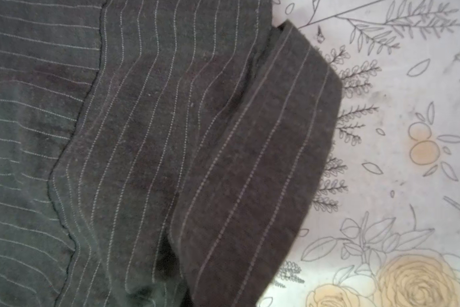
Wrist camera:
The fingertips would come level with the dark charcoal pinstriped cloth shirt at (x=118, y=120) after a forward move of 5 centimetres.
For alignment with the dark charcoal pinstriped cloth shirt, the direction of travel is left.
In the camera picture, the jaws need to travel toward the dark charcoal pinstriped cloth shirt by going up.
